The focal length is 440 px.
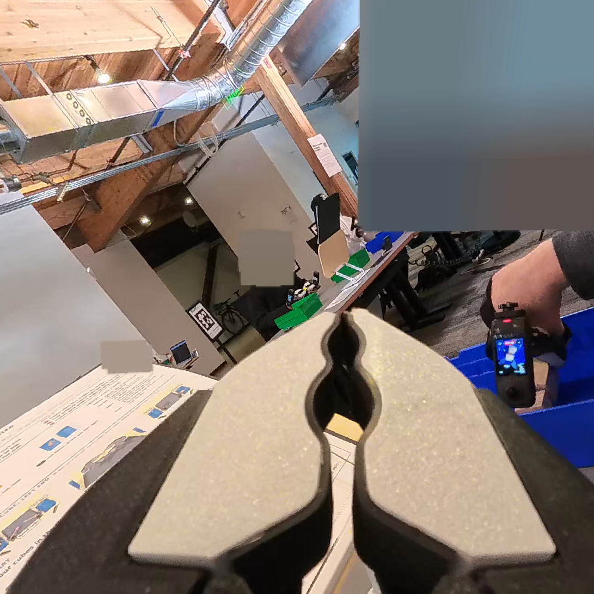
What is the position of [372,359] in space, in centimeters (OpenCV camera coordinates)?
(1.9, 1.6, 10.1)

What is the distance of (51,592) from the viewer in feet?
0.189

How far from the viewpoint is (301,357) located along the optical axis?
0.103 meters

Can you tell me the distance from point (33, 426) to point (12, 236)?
4707mm

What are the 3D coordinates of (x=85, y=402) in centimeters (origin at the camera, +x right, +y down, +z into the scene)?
(-25.4, 13.8, 56.2)

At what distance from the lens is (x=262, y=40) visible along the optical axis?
426.1 centimetres

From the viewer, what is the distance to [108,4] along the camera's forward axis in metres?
3.832

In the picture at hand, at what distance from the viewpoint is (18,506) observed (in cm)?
41.8

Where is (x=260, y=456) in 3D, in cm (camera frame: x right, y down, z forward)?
(-0.6, 2.9, 7.6)

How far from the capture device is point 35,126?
327.8cm

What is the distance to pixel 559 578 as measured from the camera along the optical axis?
5.2cm

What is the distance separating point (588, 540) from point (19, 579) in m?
0.081

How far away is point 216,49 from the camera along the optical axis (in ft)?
16.600

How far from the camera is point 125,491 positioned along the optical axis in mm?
72
